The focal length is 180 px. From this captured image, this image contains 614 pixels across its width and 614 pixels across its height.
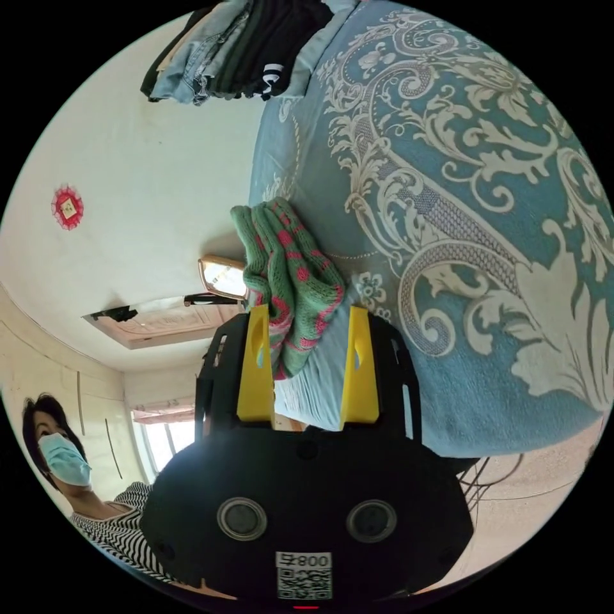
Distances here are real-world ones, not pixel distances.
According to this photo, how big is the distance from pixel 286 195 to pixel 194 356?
362.8cm

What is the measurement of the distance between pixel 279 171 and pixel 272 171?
89 mm

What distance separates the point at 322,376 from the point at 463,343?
0.277m

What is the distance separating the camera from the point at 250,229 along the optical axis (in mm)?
309

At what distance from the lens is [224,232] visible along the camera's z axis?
106.1 centimetres

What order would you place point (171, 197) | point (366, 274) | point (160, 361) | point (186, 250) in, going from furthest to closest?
point (160, 361), point (186, 250), point (171, 197), point (366, 274)

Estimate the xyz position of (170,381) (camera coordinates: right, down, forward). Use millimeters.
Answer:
(-2977, 1481, 2992)

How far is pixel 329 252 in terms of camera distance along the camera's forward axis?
254 millimetres

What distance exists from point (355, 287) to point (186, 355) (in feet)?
12.092

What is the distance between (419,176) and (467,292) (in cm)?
9.7

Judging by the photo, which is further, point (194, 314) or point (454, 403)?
point (194, 314)

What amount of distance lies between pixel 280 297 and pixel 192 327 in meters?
2.696

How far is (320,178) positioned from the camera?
0.239m

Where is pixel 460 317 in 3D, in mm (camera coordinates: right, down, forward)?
(104, 4, 97)

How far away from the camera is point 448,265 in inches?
3.98

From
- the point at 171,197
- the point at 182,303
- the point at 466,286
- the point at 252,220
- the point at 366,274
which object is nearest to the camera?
the point at 466,286

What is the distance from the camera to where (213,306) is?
2.022 metres

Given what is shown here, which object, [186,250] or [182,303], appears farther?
[182,303]

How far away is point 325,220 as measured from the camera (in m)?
0.248

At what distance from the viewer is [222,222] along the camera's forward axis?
986 millimetres

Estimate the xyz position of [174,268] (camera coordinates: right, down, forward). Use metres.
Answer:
(-1.062, -0.343, 1.161)

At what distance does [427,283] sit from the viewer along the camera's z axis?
121 millimetres

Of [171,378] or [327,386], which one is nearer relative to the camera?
[327,386]
